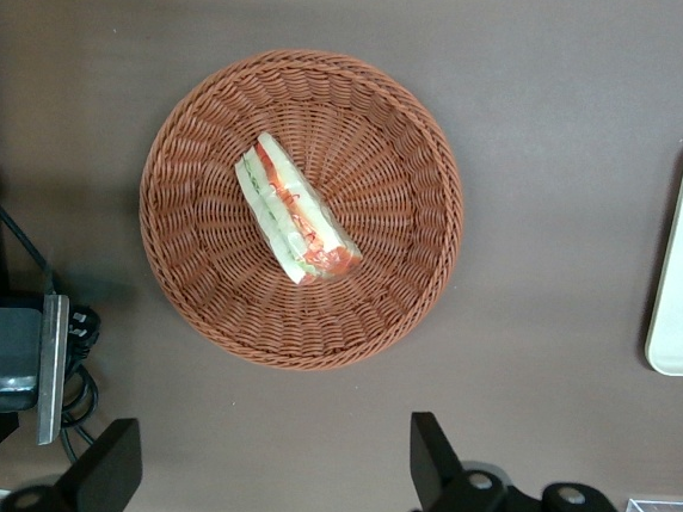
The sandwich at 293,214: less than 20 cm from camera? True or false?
False.
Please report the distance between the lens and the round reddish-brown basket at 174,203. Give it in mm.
442 mm.
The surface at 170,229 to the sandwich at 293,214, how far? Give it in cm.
14.2 cm.
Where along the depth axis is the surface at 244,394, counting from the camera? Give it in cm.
52.3 cm.
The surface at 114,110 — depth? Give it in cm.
45.0 cm.
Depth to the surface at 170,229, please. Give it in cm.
44.2 cm.
